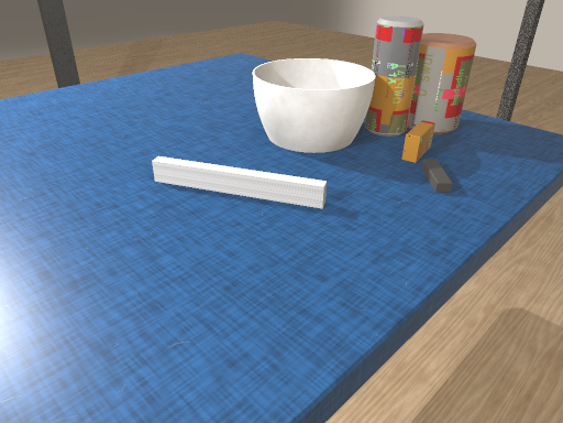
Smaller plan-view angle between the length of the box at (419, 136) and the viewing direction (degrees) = 33
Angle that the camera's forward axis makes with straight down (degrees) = 59
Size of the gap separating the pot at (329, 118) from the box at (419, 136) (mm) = 55
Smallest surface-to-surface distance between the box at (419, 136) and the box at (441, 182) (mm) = 13
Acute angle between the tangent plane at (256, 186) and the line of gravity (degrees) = 0
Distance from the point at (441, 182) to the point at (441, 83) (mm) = 165
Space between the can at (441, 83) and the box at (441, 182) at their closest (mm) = 102
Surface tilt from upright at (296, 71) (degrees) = 5
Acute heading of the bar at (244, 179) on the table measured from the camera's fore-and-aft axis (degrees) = 74
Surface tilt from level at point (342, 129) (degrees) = 74
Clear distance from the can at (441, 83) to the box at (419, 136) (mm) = 39
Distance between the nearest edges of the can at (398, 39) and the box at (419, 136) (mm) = 29
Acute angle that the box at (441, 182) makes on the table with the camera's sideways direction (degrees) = 90
